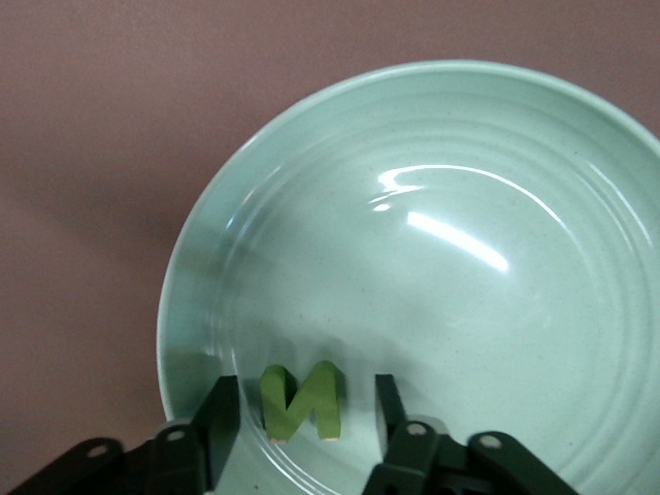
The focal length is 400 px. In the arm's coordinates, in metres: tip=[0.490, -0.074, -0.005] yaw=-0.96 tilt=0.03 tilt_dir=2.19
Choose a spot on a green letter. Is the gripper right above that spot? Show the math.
Green letter: at (285, 413)
Where the gripper would land: (306, 394)
Error right in the image ≈ -0.008 m
Error up in the image ≈ -0.003 m
Image right, in the arm's axes = (cos(yaw), sin(yaw)) = (cos(-0.96), sin(-0.96)) = (0.574, -0.819)
Image up, in the arm's axes = (-sin(yaw), cos(yaw)) = (0.819, 0.574)
Move = error right × image right + error up × image up = -0.008 × (0.574, -0.819) + (-0.003) × (0.819, 0.574) = (-0.007, 0.005) m
New position = tip + move = (0.490, -0.074) + (-0.007, 0.005) = (0.483, -0.069) m
Distance to move = √((-0.007)² + 0.005²) = 0.009 m
Lined up (within 0.02 m)? 0.009 < 0.02, so yes
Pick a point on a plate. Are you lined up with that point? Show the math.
Plate: at (440, 226)
Where the gripper would land: (306, 394)
Error right in the image ≈ 0.052 m
Error up in the image ≈ 0.069 m
Image right, in the arm's axes = (cos(yaw), sin(yaw)) = (cos(-0.96), sin(-0.96)) = (0.574, -0.819)
Image up, in the arm's axes = (-sin(yaw), cos(yaw)) = (0.819, 0.574)
Move = error right × image right + error up × image up = 0.052 × (0.574, -0.819) + 0.069 × (0.819, 0.574) = (0.086, -0.003) m
New position = tip + move = (0.490, -0.074) + (0.086, -0.003) = (0.576, -0.077) m
Distance to move = √(0.086² + (-0.003)²) = 0.086 m
Lined up (within 0.02 m)? 0.086 ≥ 0.02, so no
